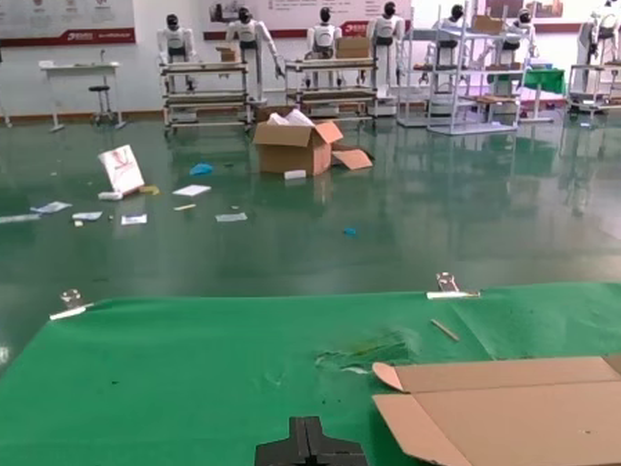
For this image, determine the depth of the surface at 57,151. 5.04 m.
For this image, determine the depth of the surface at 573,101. 6.05 m.
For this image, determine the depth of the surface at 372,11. 5.89 m.
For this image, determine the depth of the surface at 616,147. 4.89 m.
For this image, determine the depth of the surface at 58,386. 0.59 m.
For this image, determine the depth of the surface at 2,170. 4.42 m.
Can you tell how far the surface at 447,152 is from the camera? 4.86 m.
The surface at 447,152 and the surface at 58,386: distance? 4.60 m.
